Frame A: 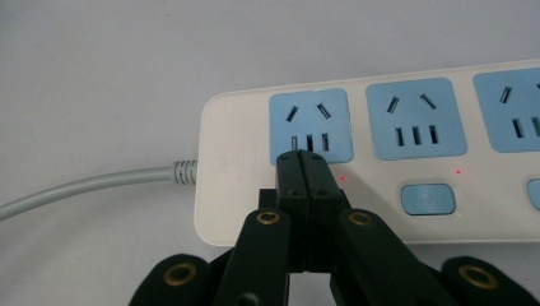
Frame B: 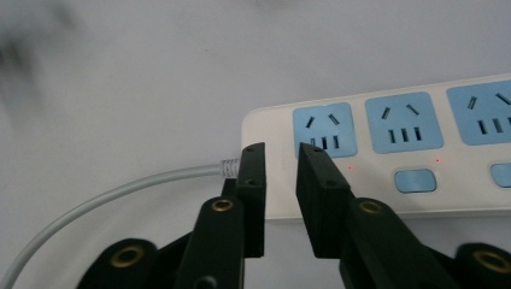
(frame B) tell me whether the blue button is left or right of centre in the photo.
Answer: right
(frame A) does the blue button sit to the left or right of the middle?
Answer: right
